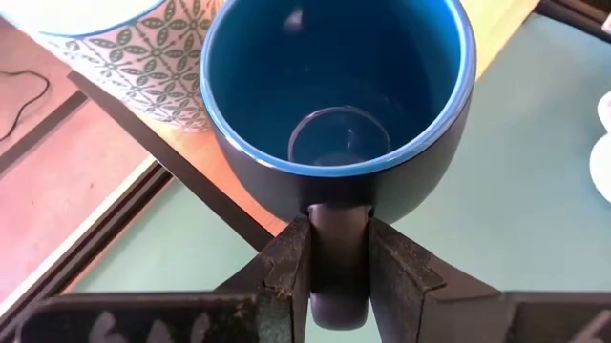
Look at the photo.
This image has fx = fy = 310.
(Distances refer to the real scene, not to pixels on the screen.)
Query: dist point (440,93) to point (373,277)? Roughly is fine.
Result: 7 centimetres.
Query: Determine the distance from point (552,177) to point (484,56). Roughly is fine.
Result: 20 centimetres.
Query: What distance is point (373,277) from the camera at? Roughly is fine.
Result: 9 centimetres.
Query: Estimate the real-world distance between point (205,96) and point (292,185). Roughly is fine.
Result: 4 centimetres.
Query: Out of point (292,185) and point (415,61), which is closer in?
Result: Point (292,185).
